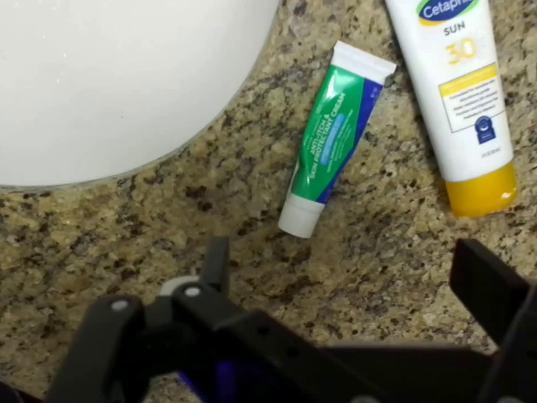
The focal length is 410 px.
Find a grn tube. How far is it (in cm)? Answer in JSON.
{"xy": [359, 71], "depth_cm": 23.4}
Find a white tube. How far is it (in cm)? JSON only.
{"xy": [444, 26], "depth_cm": 22.6}
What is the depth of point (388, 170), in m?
0.271
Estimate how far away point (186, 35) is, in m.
0.235
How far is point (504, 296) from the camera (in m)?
0.127
